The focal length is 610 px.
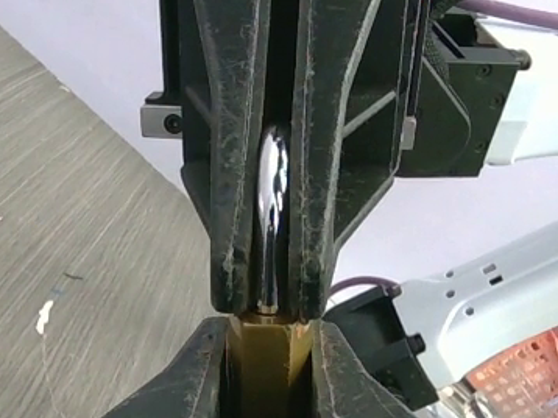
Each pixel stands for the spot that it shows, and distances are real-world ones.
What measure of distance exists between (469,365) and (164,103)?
290mm

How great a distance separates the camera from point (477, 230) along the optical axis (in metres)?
0.72

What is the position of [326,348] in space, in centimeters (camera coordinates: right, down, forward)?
(0.9, 2.7, 11.8)

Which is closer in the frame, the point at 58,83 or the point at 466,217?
the point at 58,83

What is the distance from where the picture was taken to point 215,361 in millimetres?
112

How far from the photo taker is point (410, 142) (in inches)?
7.18

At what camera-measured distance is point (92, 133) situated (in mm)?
590

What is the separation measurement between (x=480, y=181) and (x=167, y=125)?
0.58 metres

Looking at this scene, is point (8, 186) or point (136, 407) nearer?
point (136, 407)

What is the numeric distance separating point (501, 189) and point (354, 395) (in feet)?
2.16

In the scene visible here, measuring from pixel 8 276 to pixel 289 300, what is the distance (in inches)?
12.94

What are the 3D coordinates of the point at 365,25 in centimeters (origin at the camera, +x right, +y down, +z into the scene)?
(1.7, -3.5, 12.3)

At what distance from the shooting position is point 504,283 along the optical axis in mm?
382

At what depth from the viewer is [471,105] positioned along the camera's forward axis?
0.26 metres

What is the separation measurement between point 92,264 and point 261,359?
377 millimetres

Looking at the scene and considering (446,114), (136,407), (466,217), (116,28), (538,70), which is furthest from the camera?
(466,217)

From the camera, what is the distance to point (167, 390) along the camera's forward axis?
0.10m

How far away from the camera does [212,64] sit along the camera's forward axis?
11.7 cm

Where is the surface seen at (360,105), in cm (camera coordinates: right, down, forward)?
(2.0, -2.5, 15.4)

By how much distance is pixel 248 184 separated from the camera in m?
0.11

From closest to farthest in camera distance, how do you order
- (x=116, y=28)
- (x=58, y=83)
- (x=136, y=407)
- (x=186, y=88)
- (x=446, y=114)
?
(x=136, y=407) < (x=186, y=88) < (x=446, y=114) < (x=58, y=83) < (x=116, y=28)

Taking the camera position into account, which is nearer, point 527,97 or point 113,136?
point 527,97

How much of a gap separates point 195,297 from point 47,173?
161mm
